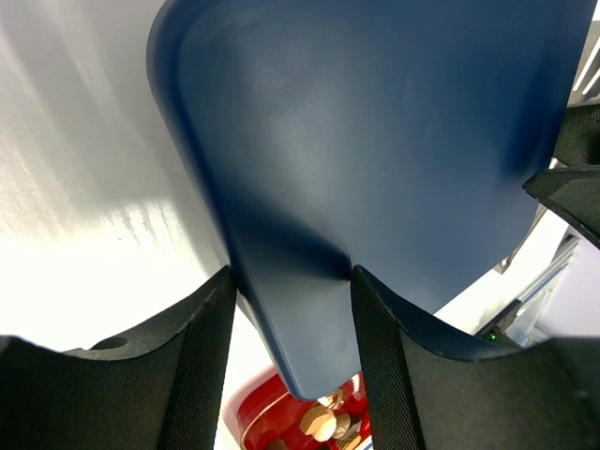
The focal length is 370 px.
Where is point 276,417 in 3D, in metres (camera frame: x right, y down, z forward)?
(-0.022, 0.167, 0.321)

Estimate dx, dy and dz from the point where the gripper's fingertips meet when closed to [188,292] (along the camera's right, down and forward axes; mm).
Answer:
(-56, 17, 45)

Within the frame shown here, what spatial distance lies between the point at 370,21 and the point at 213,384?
109mm

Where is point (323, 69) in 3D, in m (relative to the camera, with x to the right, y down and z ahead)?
(0.006, -0.043, 0.101)

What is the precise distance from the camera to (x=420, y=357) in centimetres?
6.3

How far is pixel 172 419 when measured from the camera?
2.72 inches

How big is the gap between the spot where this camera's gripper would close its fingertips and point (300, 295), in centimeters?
1.2

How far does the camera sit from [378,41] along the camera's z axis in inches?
4.17

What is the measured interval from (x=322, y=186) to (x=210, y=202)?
3.7 cm

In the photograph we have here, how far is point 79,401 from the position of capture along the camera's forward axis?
45mm

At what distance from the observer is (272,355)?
15.3cm

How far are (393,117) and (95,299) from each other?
14.7cm

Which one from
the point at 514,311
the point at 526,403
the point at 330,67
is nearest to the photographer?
the point at 526,403

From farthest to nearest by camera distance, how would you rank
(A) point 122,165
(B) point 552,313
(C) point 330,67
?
(B) point 552,313 → (A) point 122,165 → (C) point 330,67

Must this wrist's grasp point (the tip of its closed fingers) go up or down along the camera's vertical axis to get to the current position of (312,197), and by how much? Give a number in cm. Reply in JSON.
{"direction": "up", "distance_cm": 2.8}

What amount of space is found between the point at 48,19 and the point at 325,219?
10.6 centimetres

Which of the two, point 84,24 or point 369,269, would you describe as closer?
point 84,24

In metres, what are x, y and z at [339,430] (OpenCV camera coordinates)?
(0.043, 0.225, 0.404)

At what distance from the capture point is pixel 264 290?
12.9cm

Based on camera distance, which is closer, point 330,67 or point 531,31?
point 330,67

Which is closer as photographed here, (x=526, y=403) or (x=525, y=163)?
(x=526, y=403)

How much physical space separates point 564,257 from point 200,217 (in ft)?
2.65

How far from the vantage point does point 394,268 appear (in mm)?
166

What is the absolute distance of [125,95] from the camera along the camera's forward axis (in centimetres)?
13.2

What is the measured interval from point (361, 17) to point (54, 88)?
9.9 cm

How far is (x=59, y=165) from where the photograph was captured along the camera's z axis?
130 mm

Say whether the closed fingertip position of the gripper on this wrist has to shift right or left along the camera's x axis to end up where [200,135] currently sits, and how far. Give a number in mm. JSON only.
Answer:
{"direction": "left", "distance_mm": 22}
